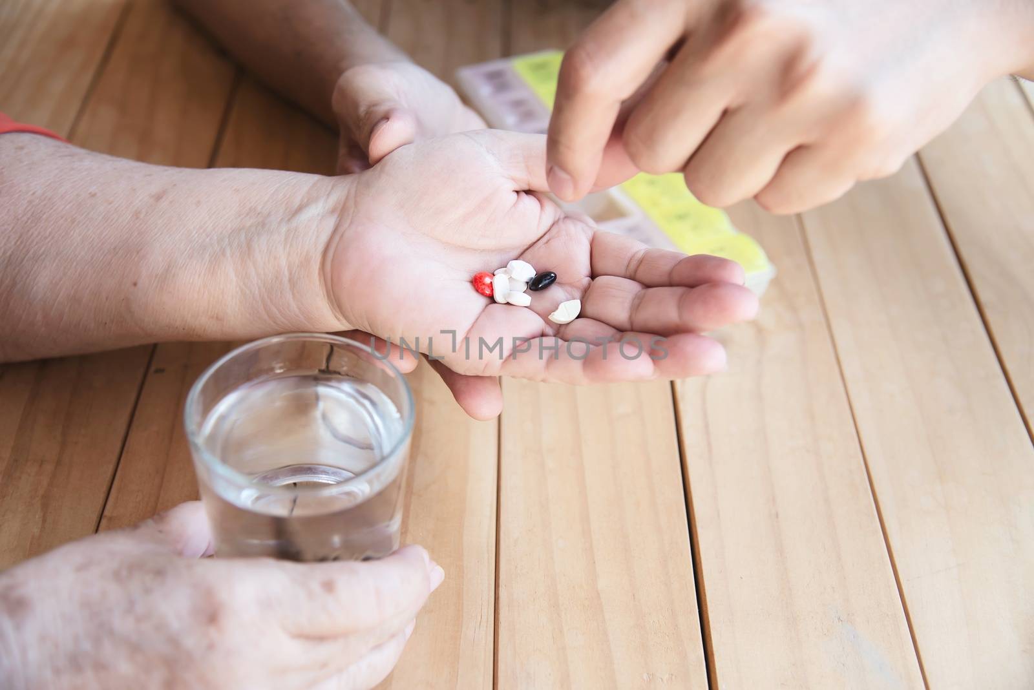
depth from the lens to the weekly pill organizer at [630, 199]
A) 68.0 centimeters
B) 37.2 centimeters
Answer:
A
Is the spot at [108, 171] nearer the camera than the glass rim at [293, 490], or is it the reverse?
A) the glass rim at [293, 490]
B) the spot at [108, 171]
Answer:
A
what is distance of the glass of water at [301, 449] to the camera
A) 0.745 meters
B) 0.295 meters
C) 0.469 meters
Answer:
C
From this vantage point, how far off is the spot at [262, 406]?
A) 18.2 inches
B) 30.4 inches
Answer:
A
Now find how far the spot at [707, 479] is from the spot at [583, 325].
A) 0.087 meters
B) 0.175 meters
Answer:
A
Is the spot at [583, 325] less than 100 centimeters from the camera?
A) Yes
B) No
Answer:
A
